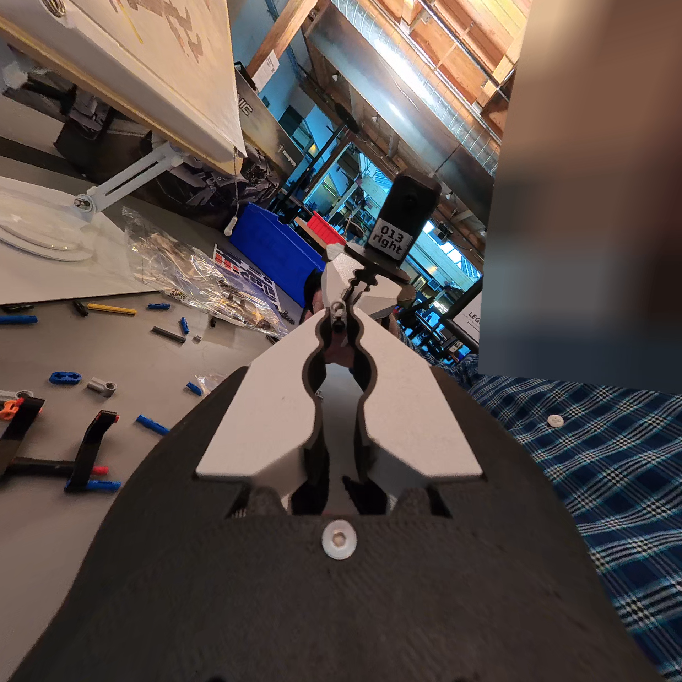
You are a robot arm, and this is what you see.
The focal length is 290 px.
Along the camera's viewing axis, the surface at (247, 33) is 184.5 inches out.
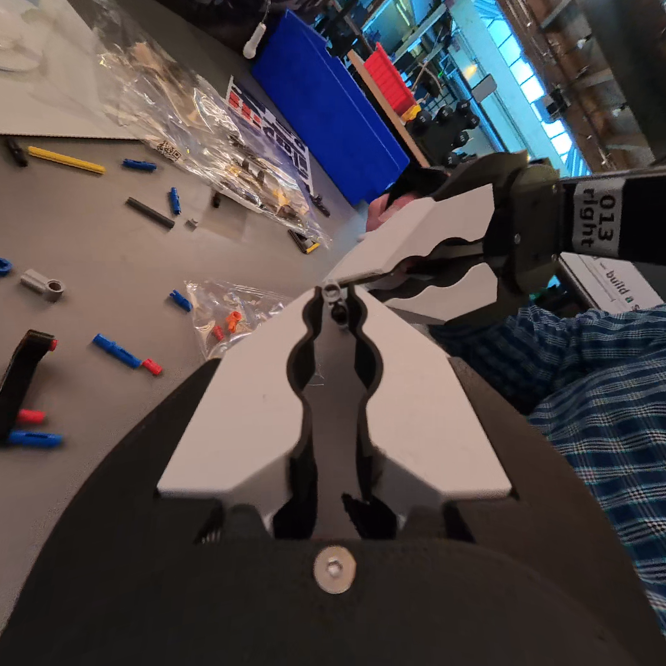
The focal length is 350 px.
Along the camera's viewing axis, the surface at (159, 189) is 10.5 inches out.
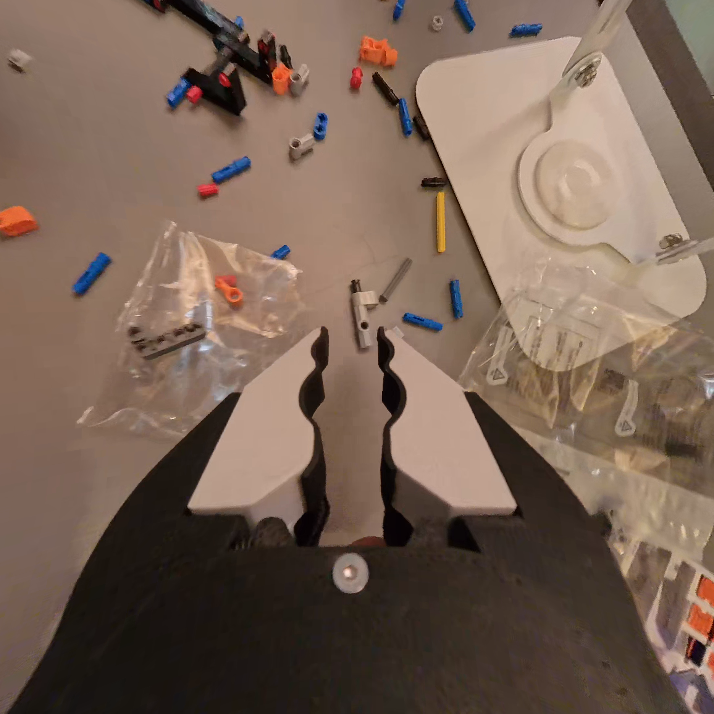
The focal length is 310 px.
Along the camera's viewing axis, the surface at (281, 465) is 2.8 inches out.
